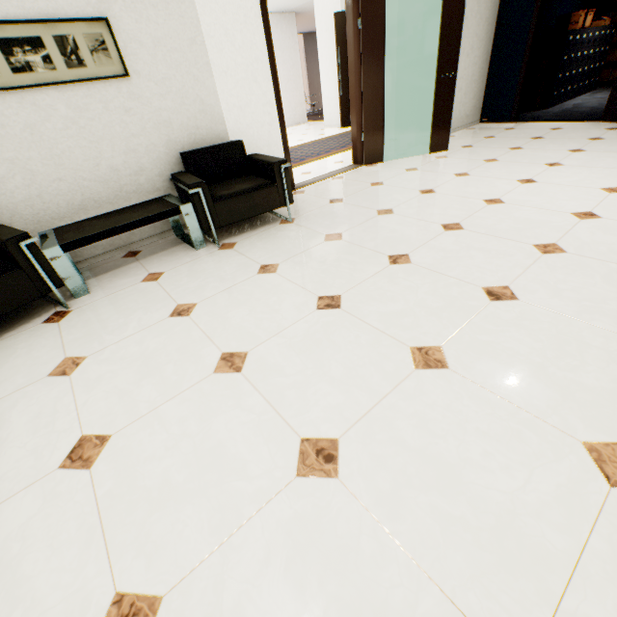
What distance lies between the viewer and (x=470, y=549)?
3.09 ft

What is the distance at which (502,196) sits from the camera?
3184mm

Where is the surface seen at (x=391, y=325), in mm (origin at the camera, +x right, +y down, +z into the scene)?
(489, 99, 1810)

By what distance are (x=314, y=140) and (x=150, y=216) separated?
6.32 m

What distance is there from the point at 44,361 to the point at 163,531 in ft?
5.04

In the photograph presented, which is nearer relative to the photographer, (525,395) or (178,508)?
(178,508)

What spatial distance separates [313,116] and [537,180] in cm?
1214

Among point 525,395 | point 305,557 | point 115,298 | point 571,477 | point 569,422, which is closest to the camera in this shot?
point 305,557

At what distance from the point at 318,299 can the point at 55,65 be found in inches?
113

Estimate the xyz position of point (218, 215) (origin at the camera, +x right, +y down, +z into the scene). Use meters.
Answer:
(-0.87, -0.89, 2.96)

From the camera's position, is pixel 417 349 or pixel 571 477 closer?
pixel 571 477

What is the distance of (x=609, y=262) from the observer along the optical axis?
6.63ft

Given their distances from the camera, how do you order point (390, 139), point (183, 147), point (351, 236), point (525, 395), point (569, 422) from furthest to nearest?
point (390, 139) > point (183, 147) > point (351, 236) > point (525, 395) > point (569, 422)

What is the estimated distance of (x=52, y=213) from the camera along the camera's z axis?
2834 mm

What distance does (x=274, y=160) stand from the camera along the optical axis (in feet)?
10.2

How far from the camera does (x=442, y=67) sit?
439 centimetres

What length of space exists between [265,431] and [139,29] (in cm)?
355

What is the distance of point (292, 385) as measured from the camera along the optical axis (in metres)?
1.55

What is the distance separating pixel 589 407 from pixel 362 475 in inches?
38.2

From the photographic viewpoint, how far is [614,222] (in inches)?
96.1

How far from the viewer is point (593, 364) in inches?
55.6

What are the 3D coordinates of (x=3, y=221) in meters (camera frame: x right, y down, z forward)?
(-2.62, -0.75, 2.65)
